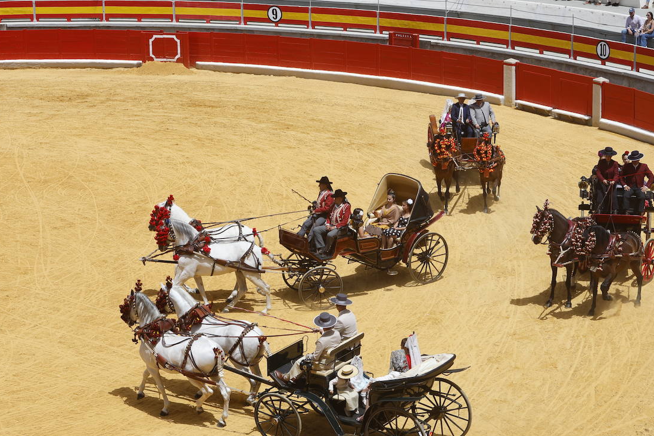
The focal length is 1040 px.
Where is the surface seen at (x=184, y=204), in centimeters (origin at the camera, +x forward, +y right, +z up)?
(2037, -277, 27)

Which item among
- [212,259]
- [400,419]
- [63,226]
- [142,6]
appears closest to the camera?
[400,419]

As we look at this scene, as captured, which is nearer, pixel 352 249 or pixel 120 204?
pixel 352 249

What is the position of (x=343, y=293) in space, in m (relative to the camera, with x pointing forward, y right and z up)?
(17.29, 0.28, -1.25)

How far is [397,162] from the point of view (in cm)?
2243

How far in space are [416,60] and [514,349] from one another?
1414 cm

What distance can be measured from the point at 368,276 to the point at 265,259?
73.7 inches

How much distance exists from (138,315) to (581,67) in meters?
17.5

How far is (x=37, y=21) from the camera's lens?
34.6m

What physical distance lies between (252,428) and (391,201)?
558 centimetres

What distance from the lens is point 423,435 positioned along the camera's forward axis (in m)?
11.6

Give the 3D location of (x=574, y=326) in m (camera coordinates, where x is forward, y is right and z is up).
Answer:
(15.90, 3.79, -1.66)

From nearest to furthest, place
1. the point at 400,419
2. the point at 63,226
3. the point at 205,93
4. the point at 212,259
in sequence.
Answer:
1. the point at 400,419
2. the point at 212,259
3. the point at 63,226
4. the point at 205,93

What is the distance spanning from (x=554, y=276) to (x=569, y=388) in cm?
253

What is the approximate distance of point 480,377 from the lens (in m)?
14.6

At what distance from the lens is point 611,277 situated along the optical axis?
1598cm

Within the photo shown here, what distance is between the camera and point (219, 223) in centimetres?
1603

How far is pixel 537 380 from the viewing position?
14.5m

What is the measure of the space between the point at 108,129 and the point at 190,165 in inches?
127

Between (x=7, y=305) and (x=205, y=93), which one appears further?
(x=205, y=93)

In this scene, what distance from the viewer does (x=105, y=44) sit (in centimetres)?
3090

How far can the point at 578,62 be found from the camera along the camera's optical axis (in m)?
27.3
